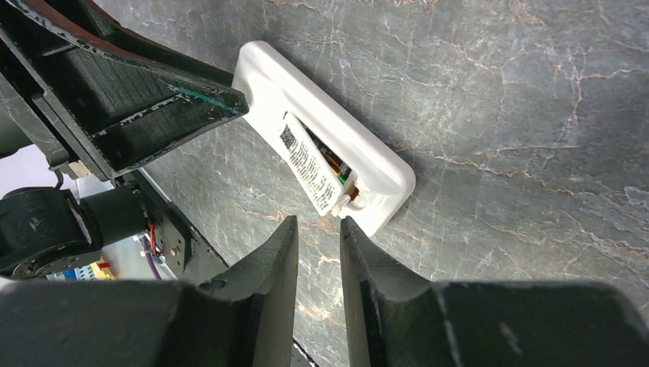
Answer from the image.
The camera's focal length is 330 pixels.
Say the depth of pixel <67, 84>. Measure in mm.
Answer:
155 mm.
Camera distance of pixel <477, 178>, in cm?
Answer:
15 cm.
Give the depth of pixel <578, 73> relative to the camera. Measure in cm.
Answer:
11 cm.
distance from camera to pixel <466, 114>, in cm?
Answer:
14 cm.
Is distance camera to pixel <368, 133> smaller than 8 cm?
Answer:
No.
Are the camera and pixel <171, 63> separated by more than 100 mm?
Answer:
Yes.
